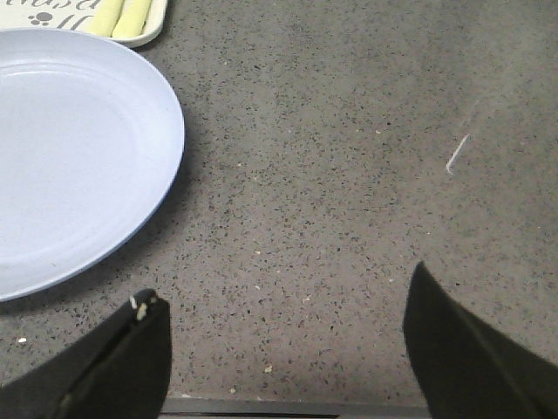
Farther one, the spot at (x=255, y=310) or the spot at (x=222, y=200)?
The spot at (x=222, y=200)
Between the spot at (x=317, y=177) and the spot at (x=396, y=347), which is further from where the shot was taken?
The spot at (x=317, y=177)
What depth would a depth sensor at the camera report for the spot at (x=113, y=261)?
27.0 cm
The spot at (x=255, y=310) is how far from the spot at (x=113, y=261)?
9.4 cm
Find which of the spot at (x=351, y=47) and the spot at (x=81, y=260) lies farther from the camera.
The spot at (x=351, y=47)
